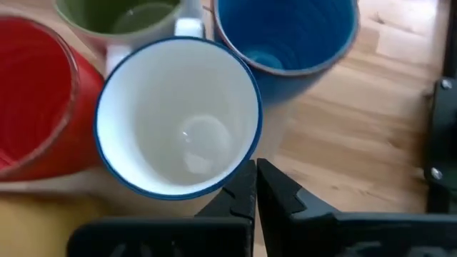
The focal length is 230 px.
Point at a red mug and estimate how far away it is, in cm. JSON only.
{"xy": [32, 100], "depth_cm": 17.1}
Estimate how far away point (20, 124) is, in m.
0.17
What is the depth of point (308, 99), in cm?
28.0
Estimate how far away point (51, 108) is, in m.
0.18
